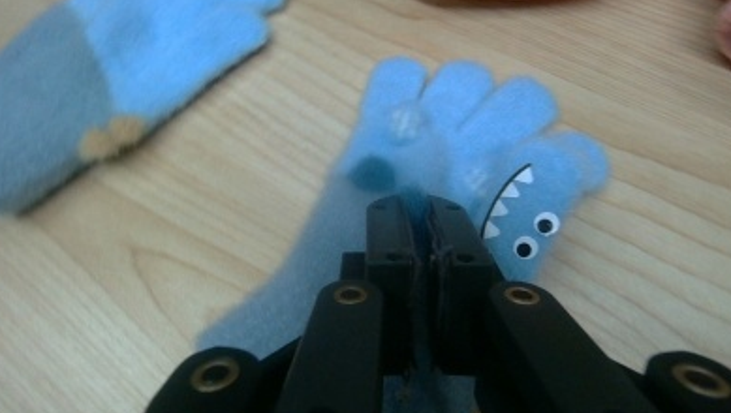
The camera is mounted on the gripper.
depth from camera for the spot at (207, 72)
14.2 cm

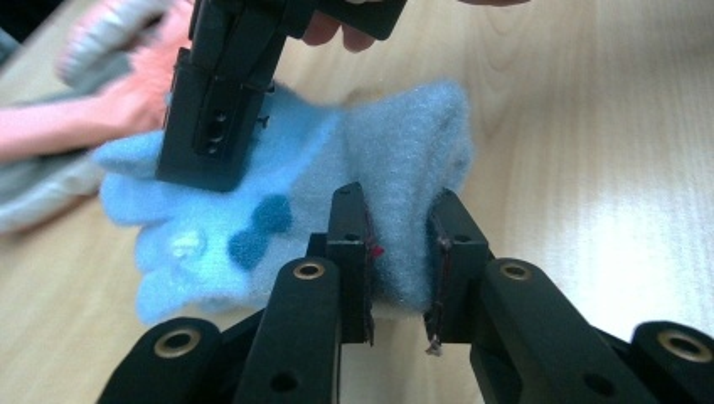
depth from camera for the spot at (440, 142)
9.1 cm

